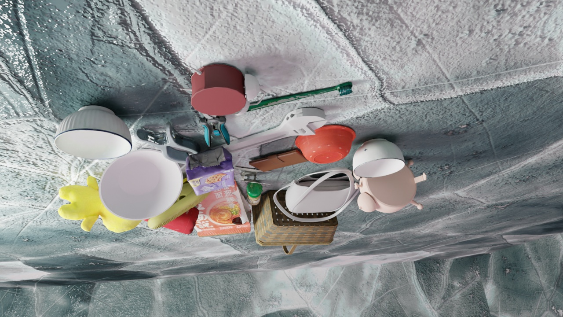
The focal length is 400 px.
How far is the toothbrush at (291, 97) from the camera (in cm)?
68.9
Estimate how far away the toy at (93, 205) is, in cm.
92.6
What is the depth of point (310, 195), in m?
1.018
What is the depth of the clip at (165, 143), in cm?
80.5
